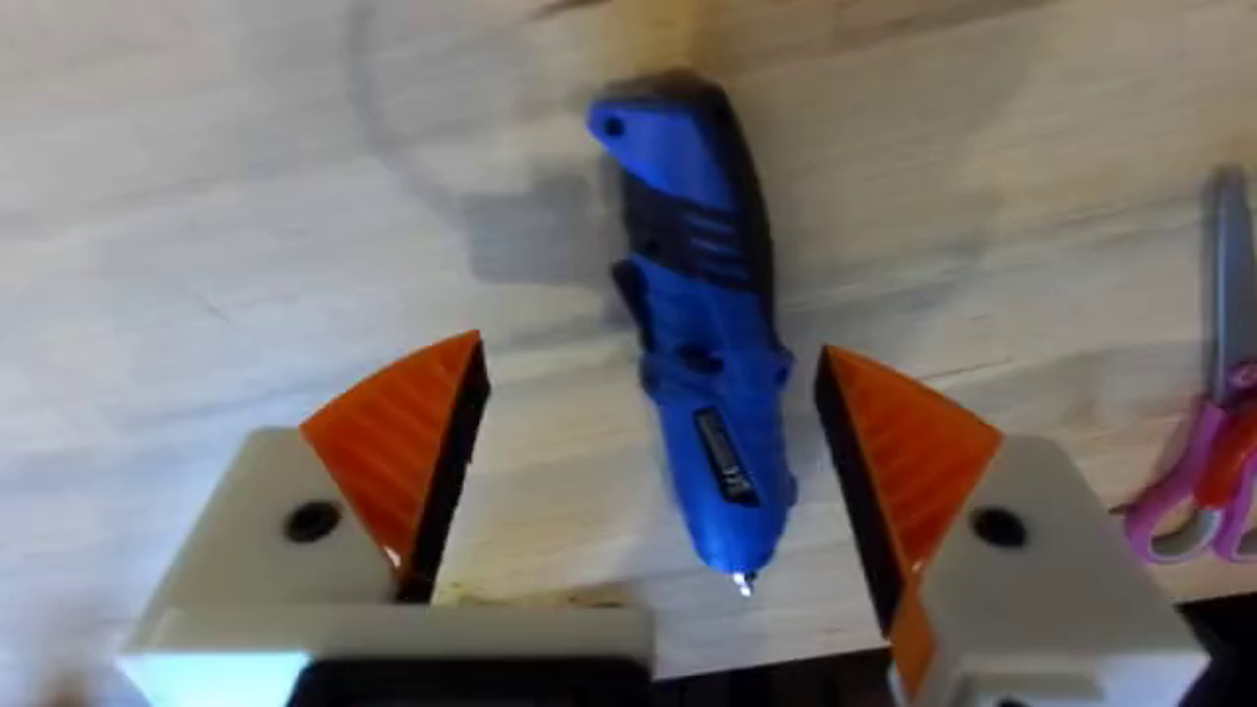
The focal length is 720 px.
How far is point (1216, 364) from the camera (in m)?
0.30
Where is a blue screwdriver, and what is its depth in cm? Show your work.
Location: (700, 336)
Opposite edges: (641, 344), (775, 322)
Size in the image = sqrt((775 - 641)^2 + (344 - 322)^2) = 136 px
True size ≈ 4.7 cm
Distance from the camera = focal length * true size / size in the image = 720 * 4.7 / 136 = 24.9 cm
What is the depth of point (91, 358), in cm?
28.5
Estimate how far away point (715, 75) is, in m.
0.24
